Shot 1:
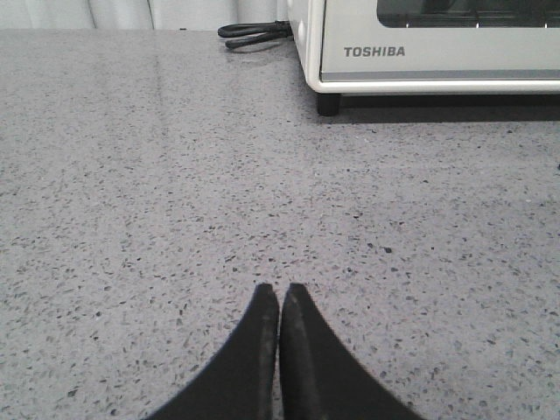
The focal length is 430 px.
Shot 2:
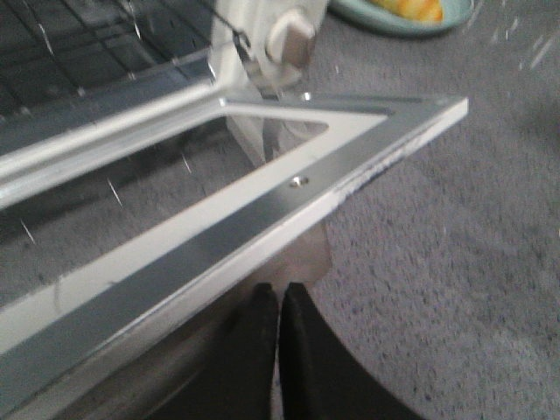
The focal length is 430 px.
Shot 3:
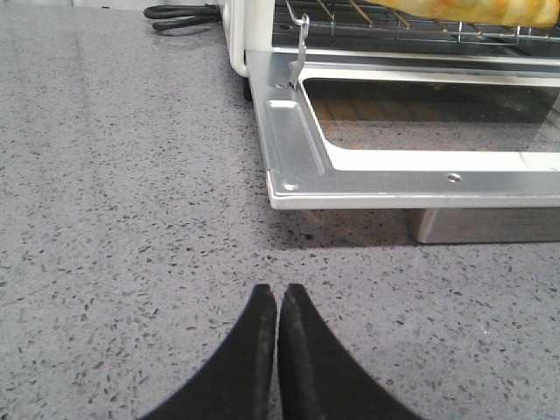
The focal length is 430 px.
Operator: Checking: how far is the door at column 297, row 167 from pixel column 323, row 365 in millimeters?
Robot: ~122 millimetres
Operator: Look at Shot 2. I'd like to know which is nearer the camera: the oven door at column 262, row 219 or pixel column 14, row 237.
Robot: The oven door at column 262, row 219 is the nearer one.
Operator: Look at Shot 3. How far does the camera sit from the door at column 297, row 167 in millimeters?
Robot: 190 millimetres, roughly.
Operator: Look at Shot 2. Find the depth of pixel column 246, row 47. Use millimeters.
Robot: Roughly 250 millimetres.
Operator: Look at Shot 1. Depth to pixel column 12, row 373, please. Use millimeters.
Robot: Looks like 155 millimetres.
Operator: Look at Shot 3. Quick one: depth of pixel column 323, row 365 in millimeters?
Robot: That's 75 millimetres.
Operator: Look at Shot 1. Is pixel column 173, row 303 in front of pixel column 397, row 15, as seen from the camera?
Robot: yes
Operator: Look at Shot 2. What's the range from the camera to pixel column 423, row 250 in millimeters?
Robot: Looks like 279 millimetres.
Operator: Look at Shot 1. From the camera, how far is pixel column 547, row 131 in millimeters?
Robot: About 306 millimetres.
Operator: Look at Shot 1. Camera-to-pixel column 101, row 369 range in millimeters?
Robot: Estimated at 156 millimetres.
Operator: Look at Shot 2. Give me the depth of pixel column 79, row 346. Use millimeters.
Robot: Roughly 82 millimetres.
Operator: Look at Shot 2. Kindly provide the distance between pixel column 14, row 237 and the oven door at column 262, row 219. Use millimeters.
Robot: They're about 180 millimetres apart.
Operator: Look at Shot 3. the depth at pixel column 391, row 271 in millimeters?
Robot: Looks like 192 millimetres.
